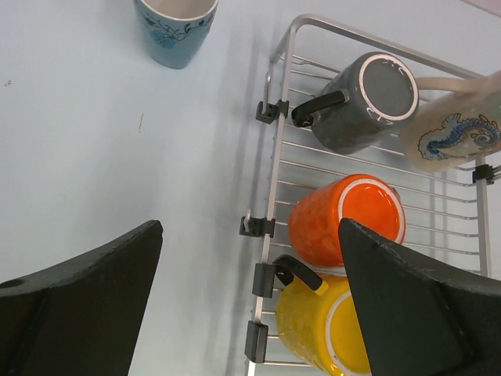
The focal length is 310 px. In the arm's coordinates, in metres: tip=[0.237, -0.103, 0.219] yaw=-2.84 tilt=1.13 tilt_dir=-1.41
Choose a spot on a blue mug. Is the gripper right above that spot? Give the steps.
Blue mug: at (174, 25)
Going straight down, the gripper lands at: (197, 246)
Error right in the picture ~ -0.041 m
Error up in the picture ~ 0.199 m
Picture right, in the arm's axes = (cos(yaw), sin(yaw)) = (cos(-2.84), sin(-2.84)) = (-0.955, -0.297)
Picture up, in the arm's axes = (-sin(yaw), cos(yaw)) = (0.297, -0.955)
Move = error right * picture right + error up * picture up = -0.041 * (-0.955, -0.297) + 0.199 * (0.297, -0.955) = (0.098, -0.178) m
Goal = tip + move = (0.237, -0.103) + (0.098, -0.178) = (0.335, -0.281) m
Distance to move = sqrt(0.098**2 + (-0.178)**2) = 0.203 m
Lined up (within 0.02 m)? 0.203 >= 0.02, so no
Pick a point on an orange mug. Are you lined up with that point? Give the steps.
Orange mug: at (361, 197)
Going straight down, the gripper lands at: (197, 246)
Error right in the picture ~ 0.129 m
Error up in the picture ~ 0.038 m
Picture right, in the arm's axes = (cos(yaw), sin(yaw)) = (cos(-2.84), sin(-2.84)) = (-0.955, -0.297)
Picture up, in the arm's axes = (-sin(yaw), cos(yaw)) = (0.297, -0.955)
Move = error right * picture right + error up * picture up = 0.129 * (-0.955, -0.297) + 0.038 * (0.297, -0.955) = (-0.112, -0.075) m
Goal = tip + move = (0.237, -0.103) + (-0.112, -0.075) = (0.125, -0.178) m
Distance to move = sqrt((-0.112)**2 + (-0.075)**2) = 0.135 m
Lined up (within 0.02 m)? 0.135 >= 0.02, so no
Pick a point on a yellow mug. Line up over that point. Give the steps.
Yellow mug: at (317, 321)
Going straight down, the gripper lands at: (197, 246)
Error right in the picture ~ 0.083 m
Error up in the picture ~ -0.064 m
Picture right, in the arm's axes = (cos(yaw), sin(yaw)) = (cos(-2.84), sin(-2.84)) = (-0.955, -0.297)
Picture up, in the arm's axes = (-sin(yaw), cos(yaw)) = (0.297, -0.955)
Move = error right * picture right + error up * picture up = 0.083 * (-0.955, -0.297) + (-0.064) * (0.297, -0.955) = (-0.098, 0.036) m
Goal = tip + move = (0.237, -0.103) + (-0.098, 0.036) = (0.139, -0.067) m
Distance to move = sqrt((-0.098)**2 + 0.036**2) = 0.104 m
Already lined up (within 0.02 m)? 0.104 >= 0.02, so no
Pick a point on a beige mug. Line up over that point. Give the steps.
Beige mug: at (452, 131)
Going straight down, the gripper lands at: (197, 246)
Error right in the picture ~ 0.262 m
Error up in the picture ~ 0.123 m
Picture right, in the arm's axes = (cos(yaw), sin(yaw)) = (cos(-2.84), sin(-2.84)) = (-0.955, -0.297)
Picture up, in the arm's axes = (-sin(yaw), cos(yaw)) = (0.297, -0.955)
Move = error right * picture right + error up * picture up = 0.262 * (-0.955, -0.297) + 0.123 * (0.297, -0.955) = (-0.214, -0.195) m
Goal = tip + move = (0.237, -0.103) + (-0.214, -0.195) = (0.023, -0.298) m
Distance to move = sqrt((-0.214)**2 + (-0.195)**2) = 0.290 m
Already lined up (within 0.02 m)? 0.290 >= 0.02, so no
